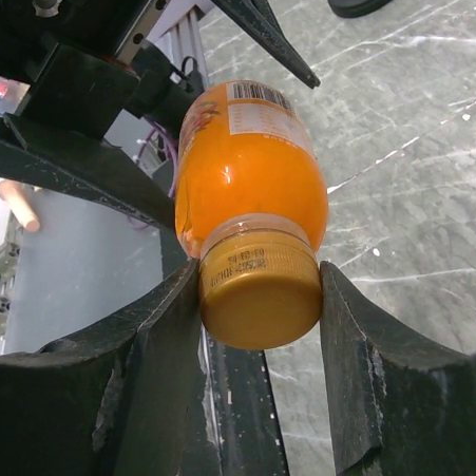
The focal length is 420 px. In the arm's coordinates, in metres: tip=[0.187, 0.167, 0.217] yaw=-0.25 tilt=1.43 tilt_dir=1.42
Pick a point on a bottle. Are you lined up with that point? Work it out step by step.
Bottle: at (250, 206)
Spot straight below the gripper: (260, 271)
Gap right in the picture ≈ 0.008 m (as if seen from straight overhead; perspective puts the point's pixel left of the landing spot)
Gap up in the picture ≈ 0.017 m
Picture right, in the arm's axes = (cos(yaw), sin(yaw)) = (cos(-0.25), sin(-0.25)) = (0.969, -0.247)
Picture up, in the arm's axes = (-sin(yaw), cos(yaw)) = (0.247, 0.969)
Move = gap right · picture right + gap up · picture up = 0.008 · (0.969, -0.247) + 0.017 · (0.247, 0.969) = (0.012, 0.014) m
Target = tip + move = (0.187, 0.167) + (0.012, 0.014) = (0.199, 0.181) m
Length of the move = √(0.012² + 0.014²) = 0.018 m
Lined up (within 0.02 m)? 0.018 < 0.02, so yes
